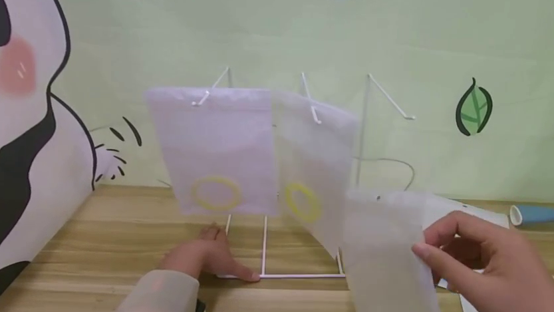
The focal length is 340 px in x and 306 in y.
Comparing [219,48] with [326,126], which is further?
[219,48]

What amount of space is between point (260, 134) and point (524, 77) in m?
0.45

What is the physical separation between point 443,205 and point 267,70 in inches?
18.16

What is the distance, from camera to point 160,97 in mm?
454

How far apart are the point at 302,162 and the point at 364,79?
0.20 m

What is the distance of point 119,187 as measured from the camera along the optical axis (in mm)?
722

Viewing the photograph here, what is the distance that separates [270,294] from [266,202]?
0.15 m

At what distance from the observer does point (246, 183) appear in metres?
0.52

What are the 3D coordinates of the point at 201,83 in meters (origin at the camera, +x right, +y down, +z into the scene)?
(-0.125, -0.134, 0.578)

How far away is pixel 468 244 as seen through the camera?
0.907 feet

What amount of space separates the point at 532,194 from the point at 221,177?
616 millimetres

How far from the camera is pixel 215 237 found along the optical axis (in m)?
0.57

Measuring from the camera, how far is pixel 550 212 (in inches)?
24.01

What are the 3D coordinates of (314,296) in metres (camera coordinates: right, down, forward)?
(0.055, 0.224, 0.504)

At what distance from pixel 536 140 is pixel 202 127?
1.936ft

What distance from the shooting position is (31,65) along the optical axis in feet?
1.65

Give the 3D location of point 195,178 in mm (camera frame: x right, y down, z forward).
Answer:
(-120, 36, 527)

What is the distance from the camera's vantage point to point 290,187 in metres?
0.56

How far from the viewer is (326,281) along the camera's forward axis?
1.750 feet
